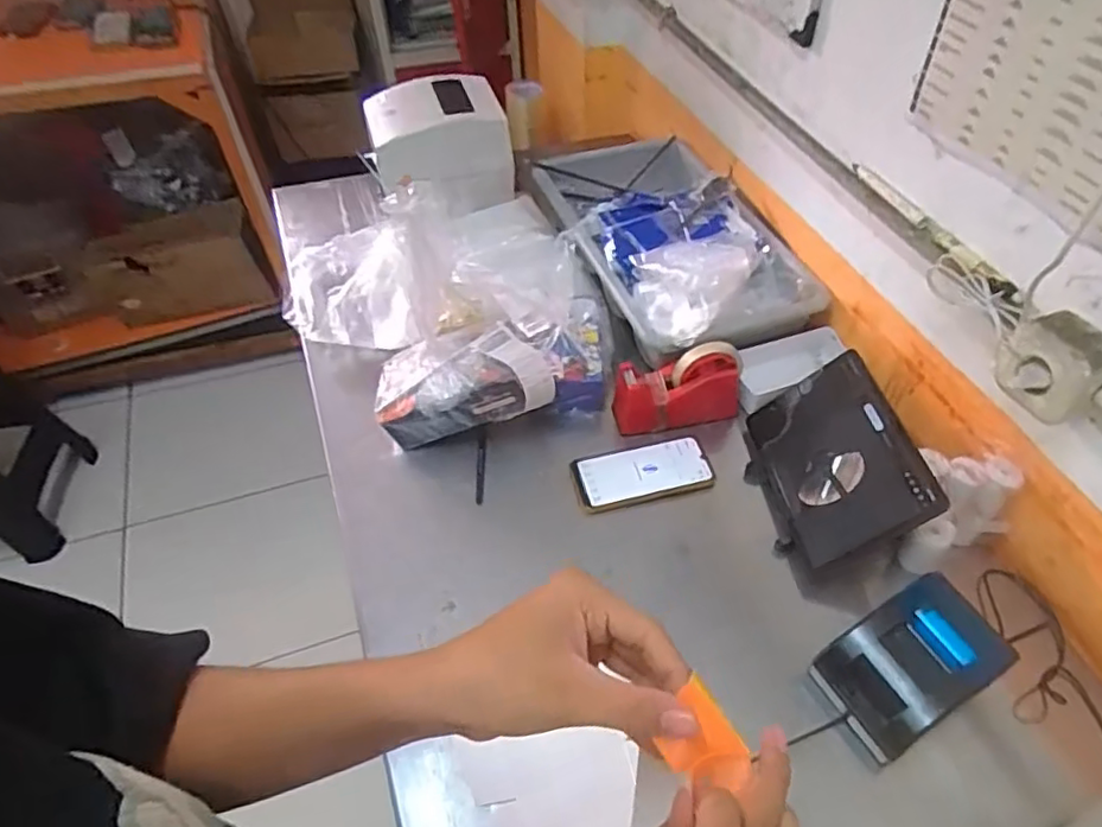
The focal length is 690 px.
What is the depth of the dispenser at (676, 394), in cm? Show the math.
Edges: (612, 400), (740, 378)
Physical size ≈ 16.8 cm
Size in pixels = sqrt((740 - 612)^2 + (400 - 378)^2) = 130 px
Distance from the camera = focal length * physical size / size in pixels = 690 * 16.8 / 130 = 89.2 cm
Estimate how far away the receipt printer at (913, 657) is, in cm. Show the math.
Edges: (842, 719), (978, 611)
Physical size ≈ 16.9 cm
Size in pixels = sqrt((978 - 842)^2 + (719 - 611)^2) = 174 px
Distance from the camera = focal length * physical size / size in pixels = 690 * 16.9 / 174 = 67.0 cm
